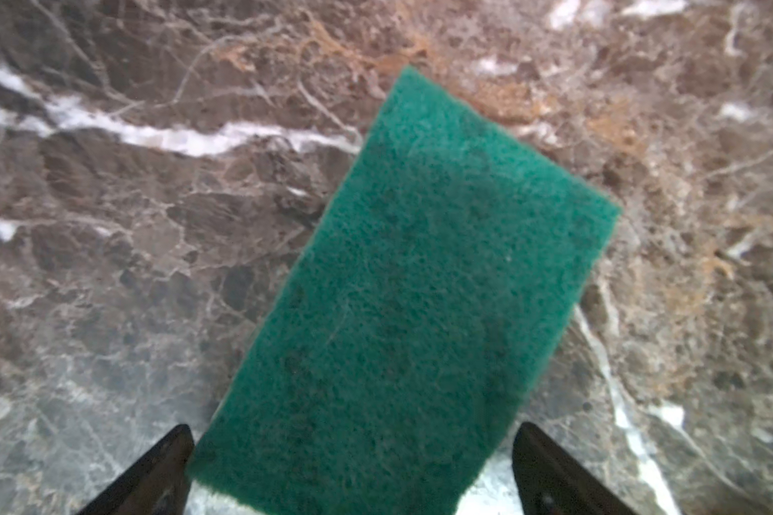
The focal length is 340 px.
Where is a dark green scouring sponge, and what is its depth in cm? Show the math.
Location: (412, 328)
Edge pixels: (293, 270), (524, 397)
Apparent size = √((524 − 293)² + (397 − 270)²) = 264 px
True size ≈ 8.2 cm
Depth = focal length × true size / apparent size = 340 × 8.2 / 264 = 10.6 cm
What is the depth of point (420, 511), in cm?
10.6
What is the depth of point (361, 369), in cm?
10.5
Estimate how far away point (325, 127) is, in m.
0.11
